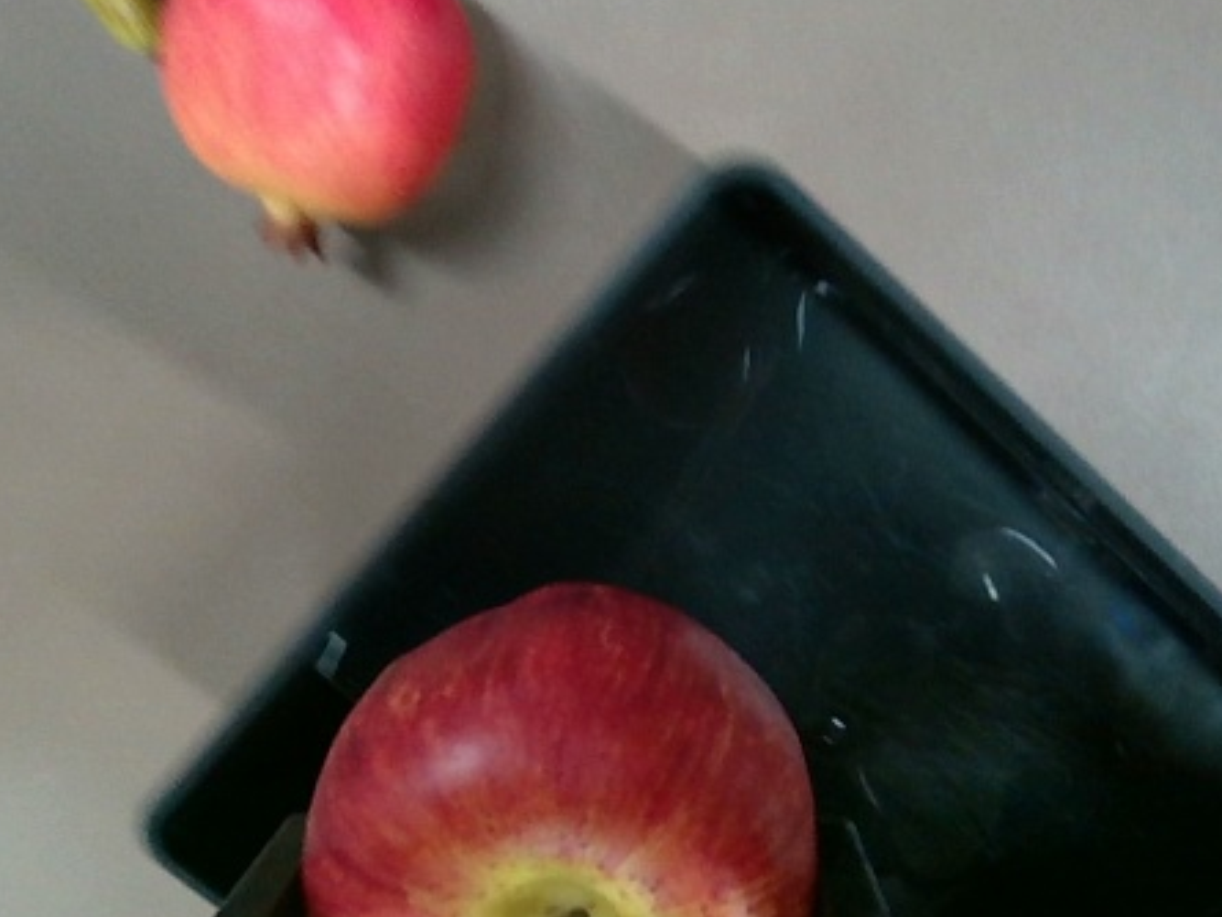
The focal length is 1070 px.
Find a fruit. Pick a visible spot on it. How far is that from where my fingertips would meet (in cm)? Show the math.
Where the fingertips would meet: pixel (568, 897), depth: about 16.4 cm
Fruit: pixel (561, 841), depth: about 12.5 cm
Forward = object depth - fingertip depth = 12.5 - 16.4 = -3.9 cm
Right of the fingertips: about 0.2 cm
Down from the fingertips: about -2.2 cm
Total distance = sqrt(forward^2 + right^2 + down^2) = sqrt((-3.9)^2 + 0.2^2 + (-2.2)^2) = 4.5 cm
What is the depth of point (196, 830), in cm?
29.7
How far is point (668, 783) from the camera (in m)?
0.126
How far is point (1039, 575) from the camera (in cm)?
34.4
